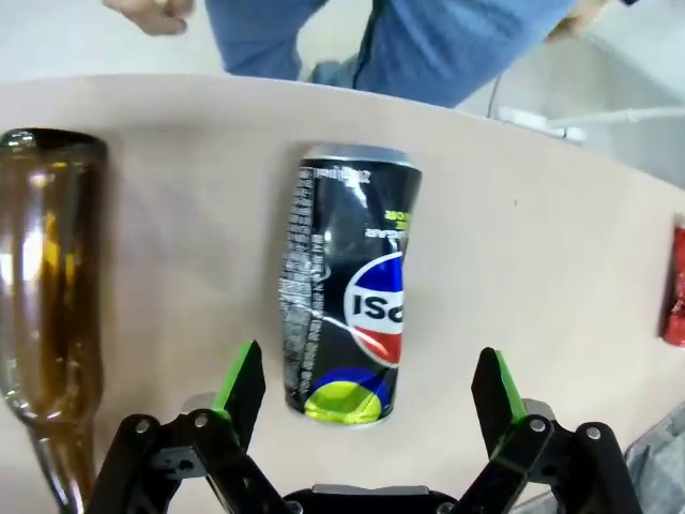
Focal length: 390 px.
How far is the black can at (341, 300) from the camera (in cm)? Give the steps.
True span ~ 11.1 cm
Endpoints: (328, 420), (359, 146)
Span in pixels = sqrt((359 - 328)**2 + (420 - 146)**2) = 276 px
Distance from the camera = focal length * true span / span in pixels = 390 * 11.1 / 276 = 15.7 cm
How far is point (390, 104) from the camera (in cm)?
18.9
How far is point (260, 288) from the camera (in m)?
0.18
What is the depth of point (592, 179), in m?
0.24
